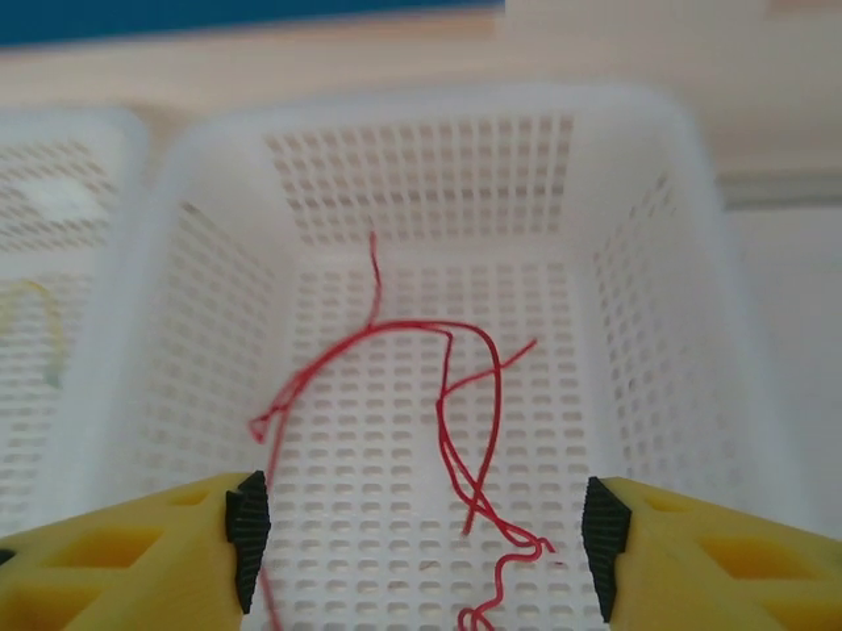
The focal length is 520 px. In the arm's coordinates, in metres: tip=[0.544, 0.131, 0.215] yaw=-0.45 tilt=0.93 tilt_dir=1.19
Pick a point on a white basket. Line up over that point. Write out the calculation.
White basket: at (550, 213)
Spot straight below the gripper: (456, 545)
Offset right in the image ≈ 0.062 m
Offset up in the image ≈ 0.181 m
Image right, in the arm's axes = (cos(yaw), sin(yaw)) = (cos(-0.45), sin(-0.45)) = (0.900, -0.435)
Image up, in the arm's axes = (-sin(yaw), cos(yaw)) = (0.435, 0.900)
Move = offset right · image right + offset up · image up = 0.062 · (0.900, -0.435) + 0.181 · (0.435, 0.900) = (0.135, 0.136) m
Target = tip + move = (0.544, 0.131) + (0.135, 0.136) = (0.679, 0.267) m
Distance to move = √(0.135² + 0.136²) = 0.192 m
Lined up to begin with (within 0.02 m)? 0.192 ≥ 0.02, so no
